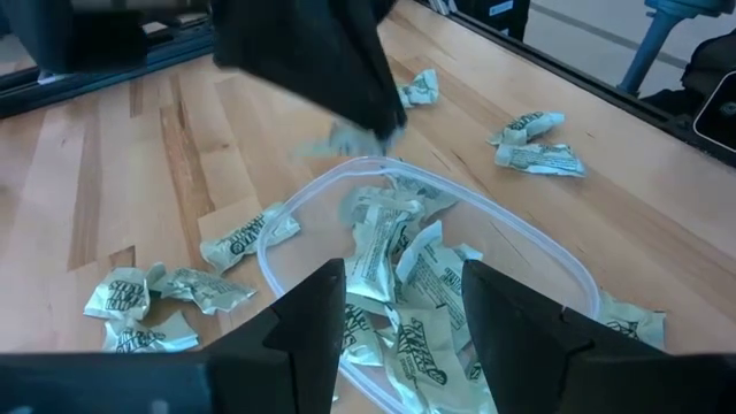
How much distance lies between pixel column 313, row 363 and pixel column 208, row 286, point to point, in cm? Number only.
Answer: 16.1
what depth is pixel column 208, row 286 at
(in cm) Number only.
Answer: 20.9
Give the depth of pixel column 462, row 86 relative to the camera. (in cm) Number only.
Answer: 32.6
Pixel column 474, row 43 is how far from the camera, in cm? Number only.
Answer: 38.0
